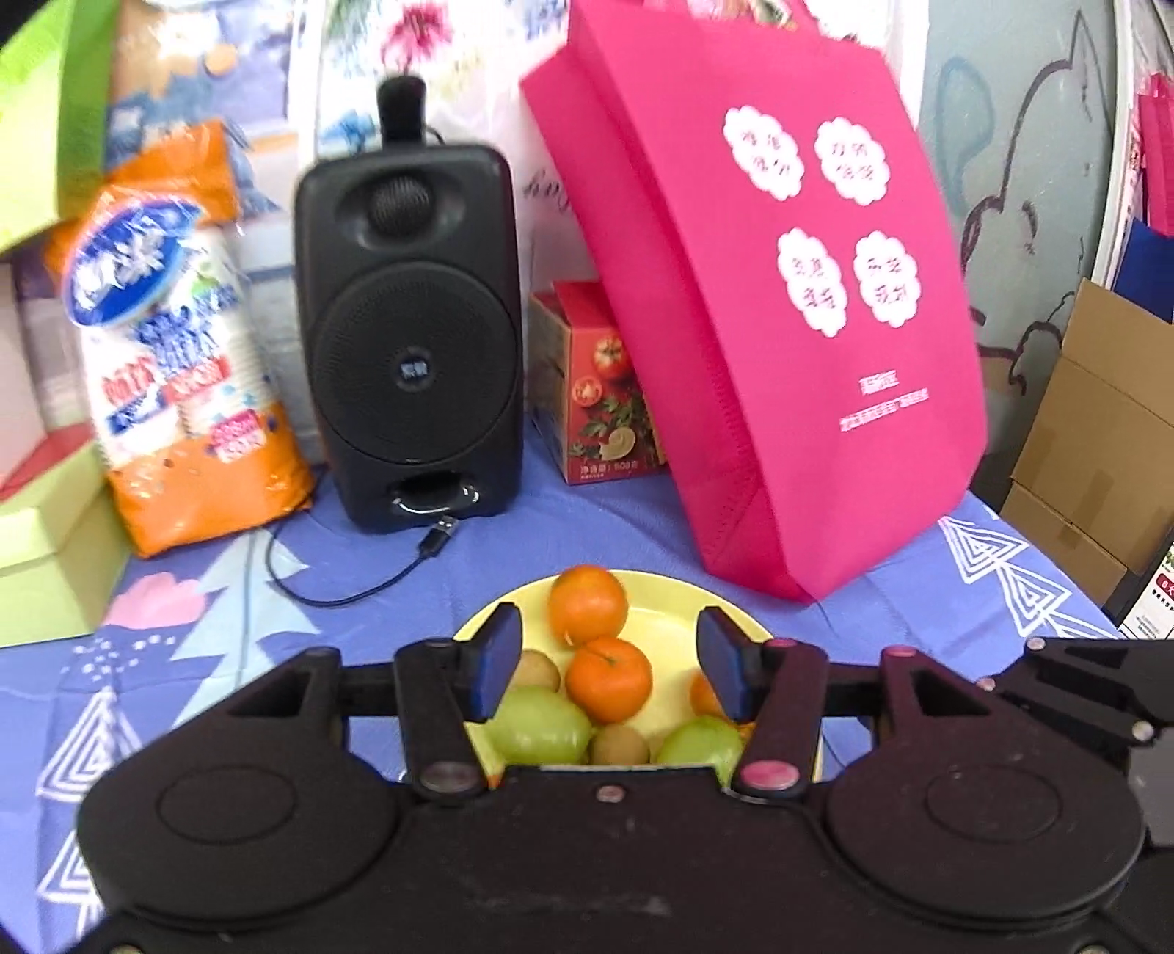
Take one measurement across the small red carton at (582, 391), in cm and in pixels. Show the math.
Physical size ~ 14.1 cm
Edge pixels: (548, 293), (613, 478)
Apparent size = sqrt((613 - 548)**2 + (478 - 293)**2) = 196 px
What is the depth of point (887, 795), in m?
0.051
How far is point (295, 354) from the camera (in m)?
0.364
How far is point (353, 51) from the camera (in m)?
0.257
